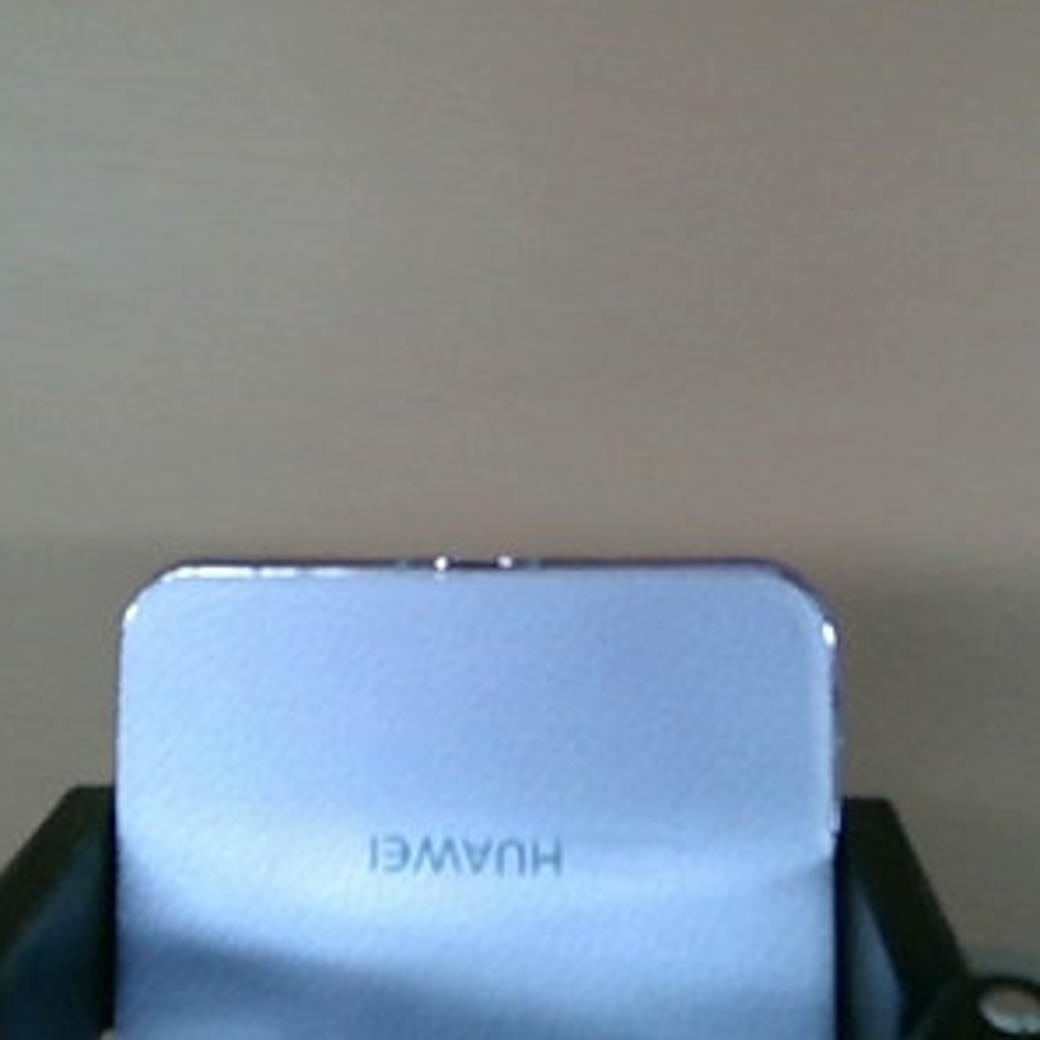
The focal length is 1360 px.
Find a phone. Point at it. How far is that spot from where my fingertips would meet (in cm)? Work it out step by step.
Where the fingertips would meet: pixel (493, 845), depth ≈ 16.4 cm
Phone: pixel (477, 835), depth ≈ 13.8 cm
Ahead = object depth - fingertip depth = 13.8 - 16.4 = -2.6 cm
Right of the fingertips ≈ 0.0 cm
Down from the fingertips ≈ -1.1 cm
Distance = √(ahead² + right² + down²) = √((-2.6)² + 0.0² + (-1.1)²) = 2.8 cm
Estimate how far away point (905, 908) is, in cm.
12.5
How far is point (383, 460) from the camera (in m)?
0.232
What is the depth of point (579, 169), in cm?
23.6
